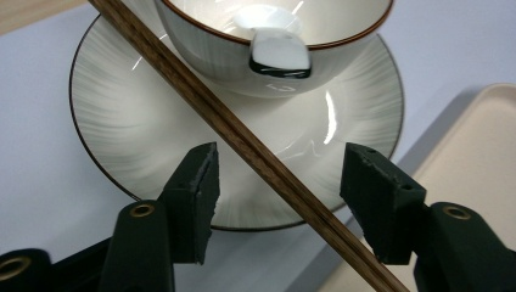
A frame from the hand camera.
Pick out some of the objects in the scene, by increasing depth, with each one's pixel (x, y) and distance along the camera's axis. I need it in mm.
white ceramic spoon: [278, 50]; 74 mm
white ceramic bowl: [205, 33]; 98 mm
brown wooden chopstick: [334, 219]; 113 mm
white ceramic plate: [133, 124]; 148 mm
beige tray: [472, 166]; 172 mm

